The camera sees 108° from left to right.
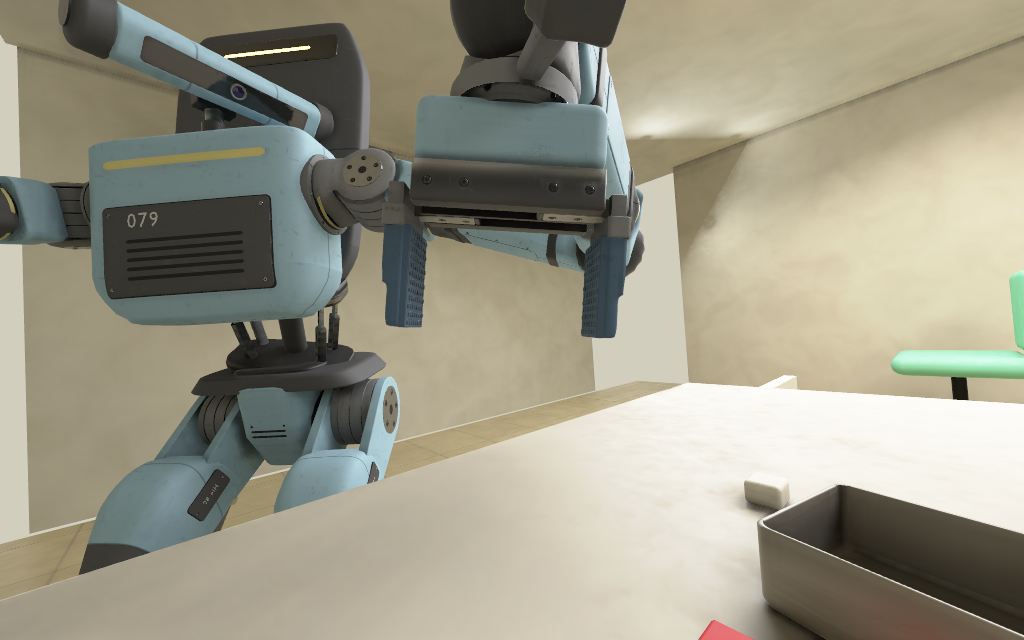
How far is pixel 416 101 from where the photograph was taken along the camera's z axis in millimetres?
2790

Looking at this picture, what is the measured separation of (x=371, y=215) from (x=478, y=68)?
517 mm

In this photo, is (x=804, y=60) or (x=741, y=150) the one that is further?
(x=741, y=150)

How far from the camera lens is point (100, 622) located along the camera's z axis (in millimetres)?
230

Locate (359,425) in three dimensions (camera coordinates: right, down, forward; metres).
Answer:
(-0.322, 0.223, 0.789)

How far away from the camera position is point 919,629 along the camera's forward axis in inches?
6.10

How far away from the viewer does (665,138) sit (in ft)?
11.78

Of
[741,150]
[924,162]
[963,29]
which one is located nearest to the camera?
[963,29]

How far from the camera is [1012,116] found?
253.0 cm

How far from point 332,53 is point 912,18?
3.43m

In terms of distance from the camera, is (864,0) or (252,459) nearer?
(252,459)

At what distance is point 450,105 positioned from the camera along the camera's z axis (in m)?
0.18

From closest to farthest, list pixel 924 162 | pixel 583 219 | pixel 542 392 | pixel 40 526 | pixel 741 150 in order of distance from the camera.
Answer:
pixel 583 219 → pixel 40 526 → pixel 924 162 → pixel 741 150 → pixel 542 392

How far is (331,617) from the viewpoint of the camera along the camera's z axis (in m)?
0.22

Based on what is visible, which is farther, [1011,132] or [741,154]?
[741,154]

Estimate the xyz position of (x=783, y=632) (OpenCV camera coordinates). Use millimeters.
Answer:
(140, 161, 193)

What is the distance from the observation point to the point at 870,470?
0.38 metres

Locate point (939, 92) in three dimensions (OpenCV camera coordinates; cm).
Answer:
(316.7, -168.5, 276.8)

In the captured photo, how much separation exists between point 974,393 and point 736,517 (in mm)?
3955

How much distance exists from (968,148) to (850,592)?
421.2 centimetres

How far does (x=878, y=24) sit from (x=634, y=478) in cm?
349.6

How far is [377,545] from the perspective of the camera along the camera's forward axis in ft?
0.97

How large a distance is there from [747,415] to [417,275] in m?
0.63
